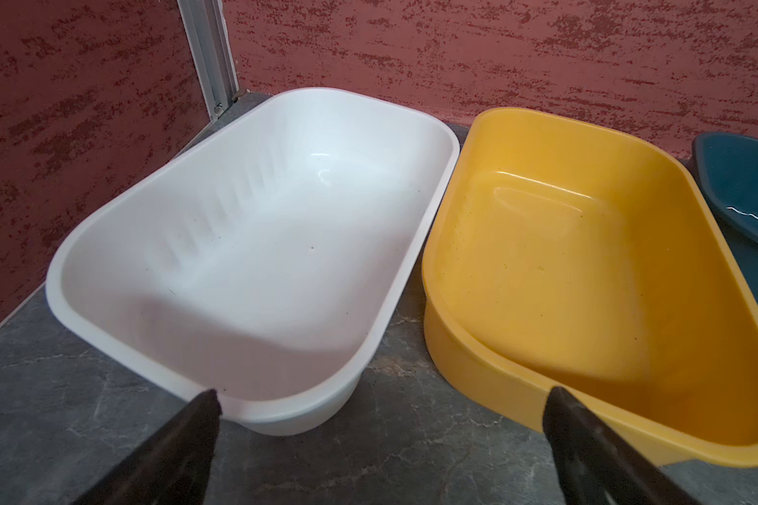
Query: hey, quick one: which side does the yellow tub seen at x=585, y=283 need to scoot toward to be centred horizontally in the picture?
[A] left
[B] right
Result: A
Query: gripper right or left of the white tub seen at x=230, y=277?
[A] right
[B] left
Result: A
Query: Does a forward translation of 10 centimeters carry the gripper's fingertips past the point level with the white tub seen at x=230, y=277?
[A] No
[B] Yes
Result: A
